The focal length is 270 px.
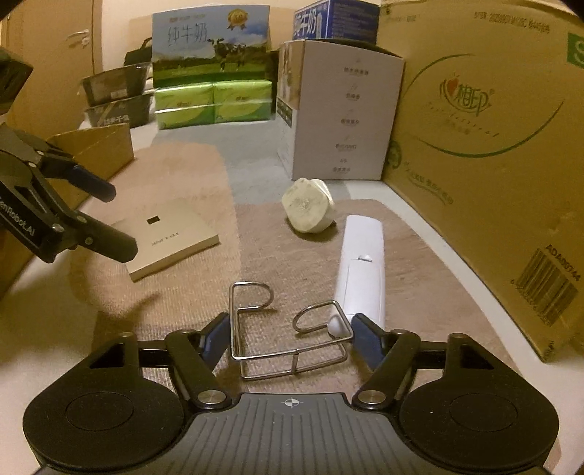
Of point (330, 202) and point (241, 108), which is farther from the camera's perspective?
point (241, 108)

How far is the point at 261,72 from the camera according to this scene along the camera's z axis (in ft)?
1.79

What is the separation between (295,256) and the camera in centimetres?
23.3

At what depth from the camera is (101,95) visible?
0.47m

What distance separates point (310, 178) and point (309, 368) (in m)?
0.25

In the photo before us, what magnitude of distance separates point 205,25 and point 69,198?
1.587ft

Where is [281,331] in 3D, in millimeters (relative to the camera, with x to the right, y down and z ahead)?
(-6, 52, 176)

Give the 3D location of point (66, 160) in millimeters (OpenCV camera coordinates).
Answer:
(-194, -80, 166)

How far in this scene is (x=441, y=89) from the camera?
0.22 meters

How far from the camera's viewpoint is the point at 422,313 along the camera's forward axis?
0.629 feet

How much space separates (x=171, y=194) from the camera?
30.1cm

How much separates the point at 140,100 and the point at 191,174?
0.41 meters

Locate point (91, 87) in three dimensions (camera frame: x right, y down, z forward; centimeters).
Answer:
(-49.5, -41.1, 44.5)

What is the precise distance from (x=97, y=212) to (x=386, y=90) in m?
0.38

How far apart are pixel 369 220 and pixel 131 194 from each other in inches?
11.21

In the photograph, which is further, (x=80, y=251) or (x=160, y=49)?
(x=160, y=49)

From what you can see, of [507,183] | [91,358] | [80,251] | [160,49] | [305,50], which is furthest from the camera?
[160,49]

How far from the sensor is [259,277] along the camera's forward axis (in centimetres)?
21.1

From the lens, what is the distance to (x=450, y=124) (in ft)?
0.73

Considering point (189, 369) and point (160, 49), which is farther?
point (160, 49)

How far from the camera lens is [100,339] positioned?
15.2 cm

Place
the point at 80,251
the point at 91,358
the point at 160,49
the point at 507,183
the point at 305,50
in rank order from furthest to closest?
the point at 160,49 > the point at 305,50 > the point at 80,251 > the point at 507,183 > the point at 91,358

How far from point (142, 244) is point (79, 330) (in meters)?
0.10
